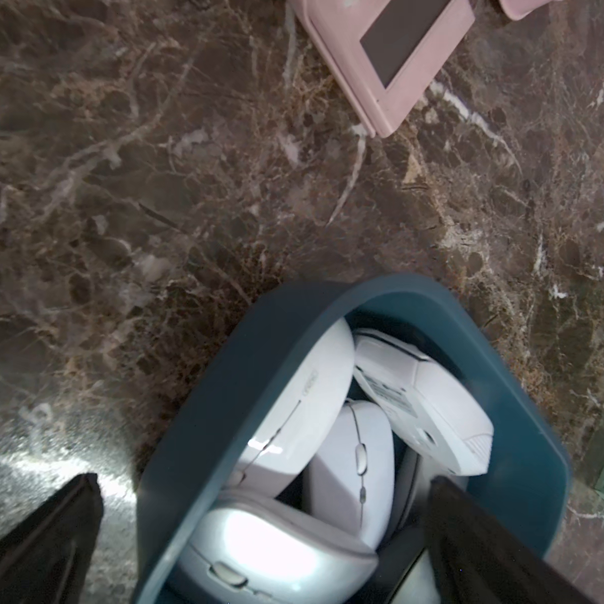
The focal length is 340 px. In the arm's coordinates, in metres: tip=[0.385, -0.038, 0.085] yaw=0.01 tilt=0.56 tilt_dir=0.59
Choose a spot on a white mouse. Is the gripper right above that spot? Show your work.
White mouse: at (349, 476)
Going straight down, the gripper lands at: (189, 393)
Error right in the picture ≈ 0.062 m
Error up in the picture ≈ -0.035 m
Picture right, in the arm's axes = (cos(yaw), sin(yaw)) = (cos(0.01), sin(0.01)) = (1.000, 0.010)
Picture up, in the arm's axes = (-sin(yaw), cos(yaw)) = (-0.010, 1.000)
Move = error right * picture right + error up * picture up = 0.062 * (1.000, 0.010) + (-0.035) * (-0.010, 1.000) = (0.062, -0.034) m
Target = tip + move = (0.385, -0.038) + (0.062, -0.034) = (0.447, -0.072) m
Length of the move = sqrt(0.062^2 + (-0.034)^2) = 0.071 m
Lined up (within 0.02 m)? 0.071 >= 0.02, so no
